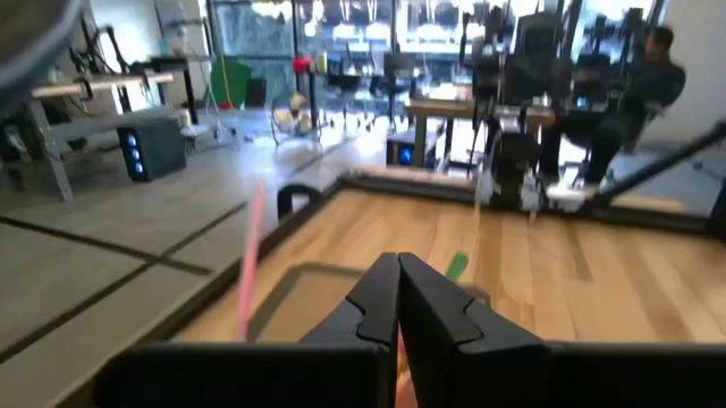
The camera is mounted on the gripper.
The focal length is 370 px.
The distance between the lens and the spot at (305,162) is 3.826 meters.
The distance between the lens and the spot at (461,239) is 0.656 meters.
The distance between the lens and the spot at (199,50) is 3.882 meters.
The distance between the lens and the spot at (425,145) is 2.094 meters.
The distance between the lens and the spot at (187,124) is 4.292 meters.
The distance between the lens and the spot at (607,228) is 0.694 meters.
